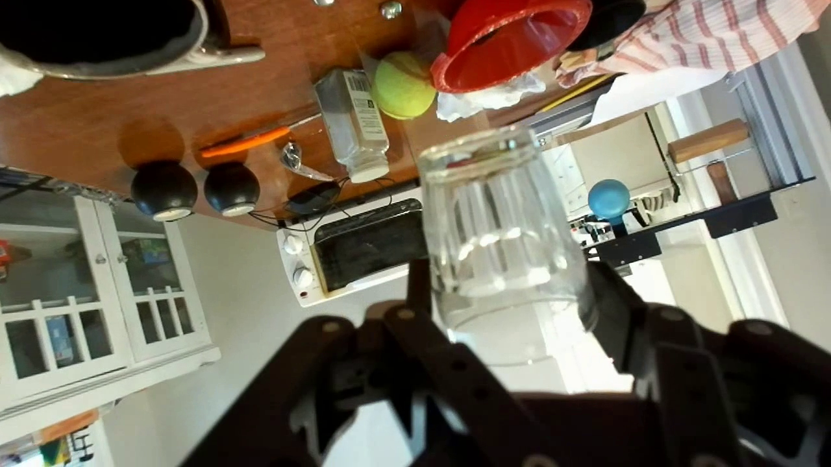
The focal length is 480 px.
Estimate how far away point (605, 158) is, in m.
3.205
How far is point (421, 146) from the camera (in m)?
0.837
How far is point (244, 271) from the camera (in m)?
2.368
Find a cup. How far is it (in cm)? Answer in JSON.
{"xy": [511, 290], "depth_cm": 14.0}
